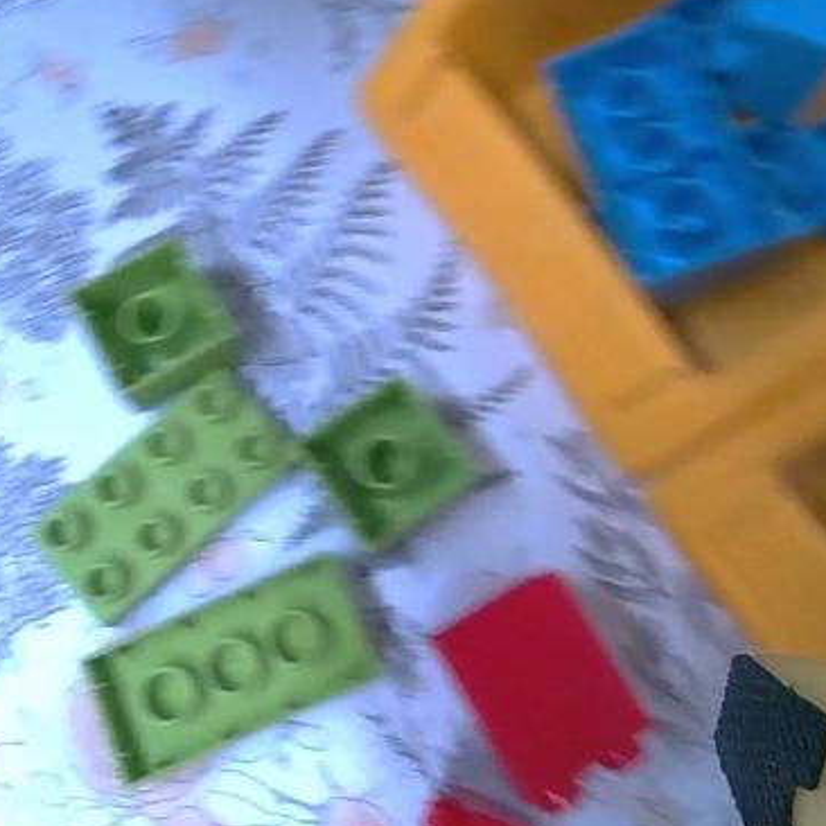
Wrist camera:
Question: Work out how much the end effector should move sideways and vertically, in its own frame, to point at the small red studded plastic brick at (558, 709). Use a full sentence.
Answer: To center the small red studded plastic brick at (558, 709) on the tool axis, the gripper moves 4.6 centimetres right and 7.0 centimetres down.

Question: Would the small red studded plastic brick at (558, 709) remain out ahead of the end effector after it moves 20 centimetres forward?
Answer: No

